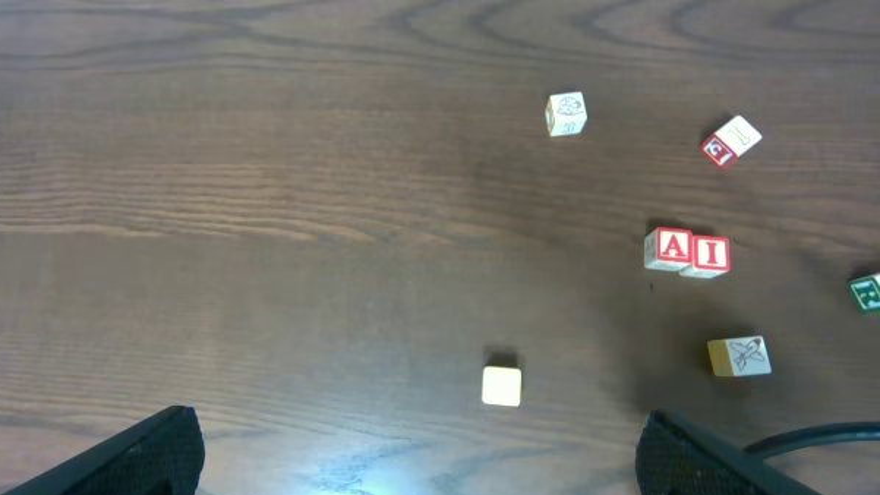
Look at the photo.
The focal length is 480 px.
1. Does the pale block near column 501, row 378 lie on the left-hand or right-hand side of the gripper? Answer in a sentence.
To bring the tool in line with the pale block near column 501, row 378, nudge it right.
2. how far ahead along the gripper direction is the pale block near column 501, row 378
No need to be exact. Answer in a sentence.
The approach-axis offset between the TCP and the pale block near column 501, row 378 is 24 centimeters.
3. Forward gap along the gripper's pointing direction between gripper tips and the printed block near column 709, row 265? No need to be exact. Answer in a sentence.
Projected onto the approach axis, the distance from the fingertips to the printed block near column 709, row 265 comes to 29 centimeters.
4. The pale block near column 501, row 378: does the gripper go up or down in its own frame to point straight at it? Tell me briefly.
It's down.
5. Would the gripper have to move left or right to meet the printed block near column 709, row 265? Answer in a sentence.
Horizontally, the printed block near column 709, row 265 is offset from the gripper to the right.
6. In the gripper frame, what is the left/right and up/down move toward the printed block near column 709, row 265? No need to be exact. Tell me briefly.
You'd move 25 centimeters right and 10 centimeters down.
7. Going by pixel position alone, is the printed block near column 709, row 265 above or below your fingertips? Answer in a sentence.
In the image, the printed block near column 709, row 265 is above the fingertips.
